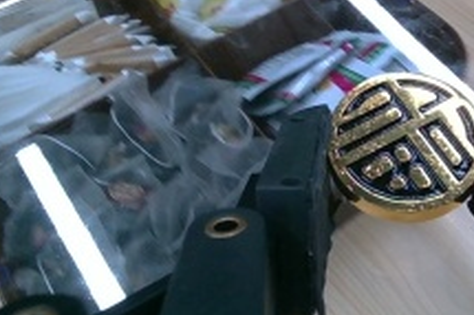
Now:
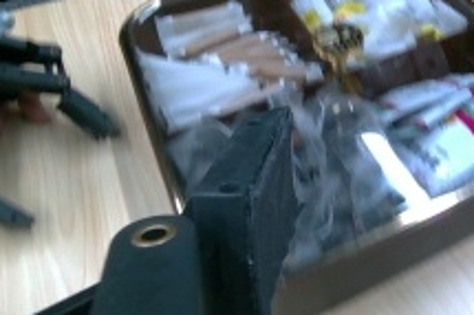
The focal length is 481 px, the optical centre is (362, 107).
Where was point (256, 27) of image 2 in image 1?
[102, 12]
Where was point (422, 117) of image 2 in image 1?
[290, 87]
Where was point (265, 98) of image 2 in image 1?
[105, 95]
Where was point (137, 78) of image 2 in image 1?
out of view
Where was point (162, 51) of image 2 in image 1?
out of view
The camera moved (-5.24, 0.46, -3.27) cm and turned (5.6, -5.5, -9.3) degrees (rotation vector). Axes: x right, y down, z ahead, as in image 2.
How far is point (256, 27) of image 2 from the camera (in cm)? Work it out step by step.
Same point in image 1: (102, 12)
Lens distortion: small
Without the rotation = (102, 12) rotated by (-5.6, 5.5, 9.3) degrees = (176, 28)
Shift in x = 176 - 256 = -80 px
Pixels from centre = 176 - 362 = -186 px
Depth = (focal length * move right - pixels from centre * move ahead) / shift = (481 * (-5.24) - (-186) * (-3.27)) / (-80) = (-2520.44 - 608.22) / (-80) = -3128.66 / (-80) = 39.1 cm
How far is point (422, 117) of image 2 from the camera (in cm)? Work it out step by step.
Same point in image 1: (290, 87)
Lens distortion: small
Without the rotation = (290, 87) rotated by (-5.6, 5.5, 9.3) degrees = (337, 126)
Shift in x = 337 - 422 = -85 px
Pixels from centre = 337 - 362 = -25 px
Depth = (focal length * move right - pixels from centre * move ahead) / shift = (481 * (-5.24) - (-25) * (-3.27)) / (-85) = (-2520.44 - 81.75) / (-85) = -2602.19 / (-85) = 30.6 cm
